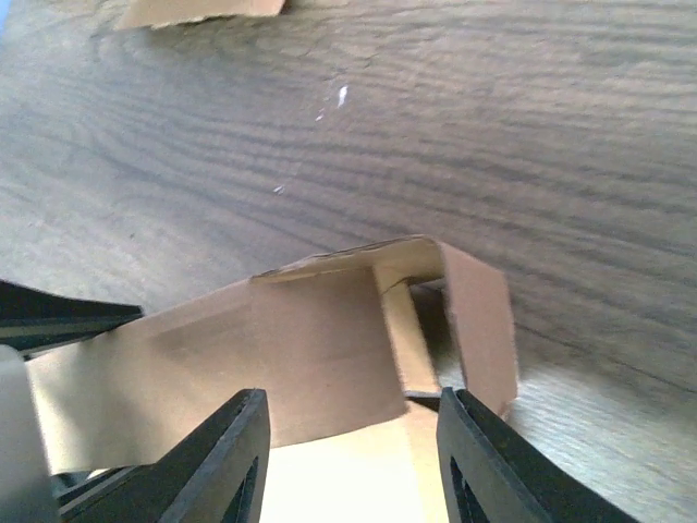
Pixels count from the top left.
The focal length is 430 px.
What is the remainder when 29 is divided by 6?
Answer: The remainder is 5.
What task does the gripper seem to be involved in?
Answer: Folding or handling a cardboard box
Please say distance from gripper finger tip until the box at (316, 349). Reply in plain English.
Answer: The fingertips are 3.0 cm from the box at (316, 349).
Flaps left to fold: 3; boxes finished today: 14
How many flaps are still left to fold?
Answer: 3 flaps
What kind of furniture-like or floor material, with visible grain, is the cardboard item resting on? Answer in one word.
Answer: Wood
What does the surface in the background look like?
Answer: It is a greyish-brown wood-grain surface with a few small white marks.
